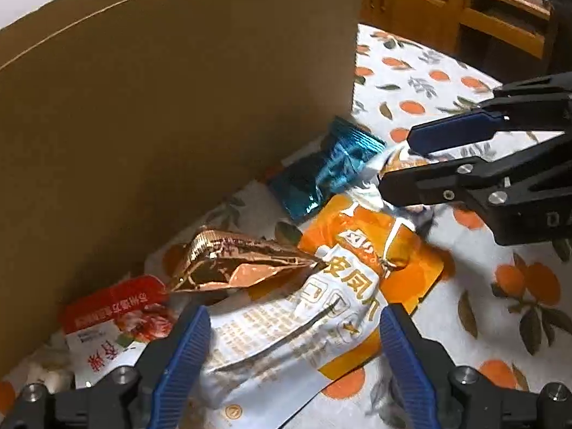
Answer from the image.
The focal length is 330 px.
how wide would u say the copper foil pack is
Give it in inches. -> 0.9 inches
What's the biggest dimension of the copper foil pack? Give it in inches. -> 2.2 inches
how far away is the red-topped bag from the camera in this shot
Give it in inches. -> 5.1 inches
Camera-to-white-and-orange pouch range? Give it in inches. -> 4.9 inches
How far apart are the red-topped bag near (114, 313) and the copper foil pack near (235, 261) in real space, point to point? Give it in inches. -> 2.5 inches
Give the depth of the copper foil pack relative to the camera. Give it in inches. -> 5.1 inches
